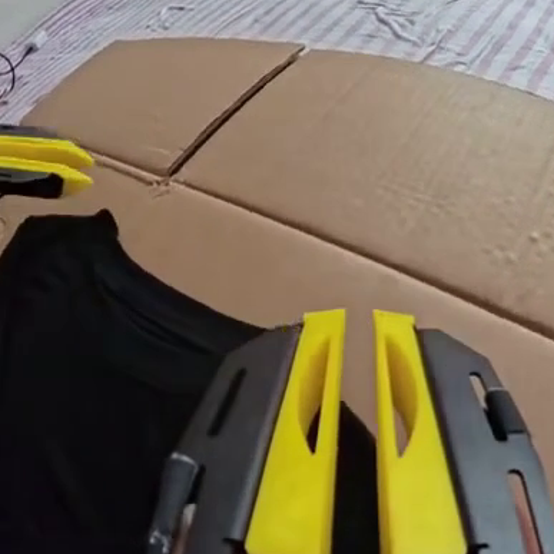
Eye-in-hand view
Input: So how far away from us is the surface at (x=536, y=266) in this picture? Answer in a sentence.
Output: The camera sees the surface at (x=536, y=266) at a depth of 284 mm.
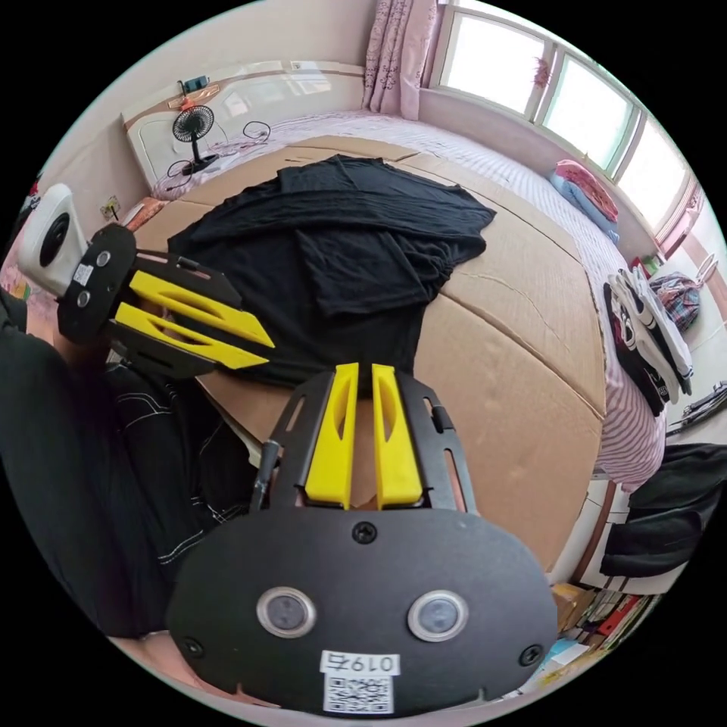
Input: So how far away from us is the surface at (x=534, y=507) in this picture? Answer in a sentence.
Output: The camera sees the surface at (x=534, y=507) at a depth of 196 mm.
